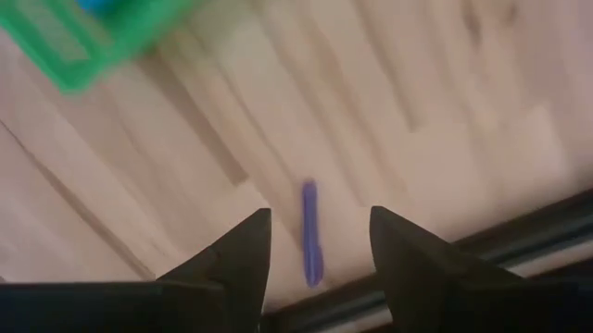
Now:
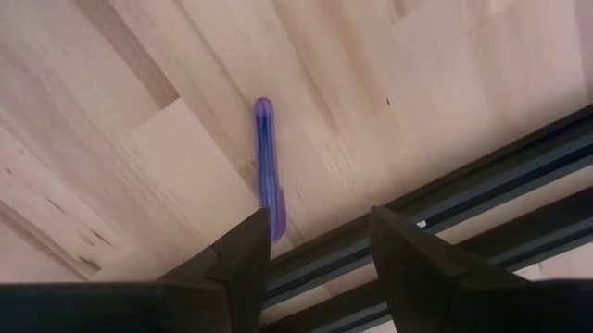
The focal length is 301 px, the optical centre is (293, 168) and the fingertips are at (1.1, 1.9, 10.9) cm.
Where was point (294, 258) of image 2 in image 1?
[328, 299]
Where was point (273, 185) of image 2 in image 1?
[314, 242]
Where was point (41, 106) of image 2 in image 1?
[155, 182]
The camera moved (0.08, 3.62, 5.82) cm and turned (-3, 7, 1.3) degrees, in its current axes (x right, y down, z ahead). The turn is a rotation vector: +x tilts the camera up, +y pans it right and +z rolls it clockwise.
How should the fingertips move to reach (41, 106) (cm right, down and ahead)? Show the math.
Same point in image 1: (155, 182)
Lens distortion: small
Corrected for the turn = (155, 182) rotated by (3, -7, -1.3) degrees = (108, 170)
Parallax in x = 108 − 41 = 67 px
Pixels from centre = 108 − 293 = -185 px
Depth = (focal length × move right − pixels from centre × move ahead) / parallax = (301 × 0.08 − (-185) × 5.82) / 67 = (24.08 − (-1076.7)) / 67 = 1100.78 / 67 = 16.4 cm
Right of the camera ≈ -13.9 cm
Down from the camera ≈ -3.4 cm
Offset = (right, down, depth) − fingertips = (-13.9, -3.4, 16.4) − (1.1, 1.9, 10.9) = (-15.0, -5.3, 5.5) cm
Is that point where the fingertips would close? no
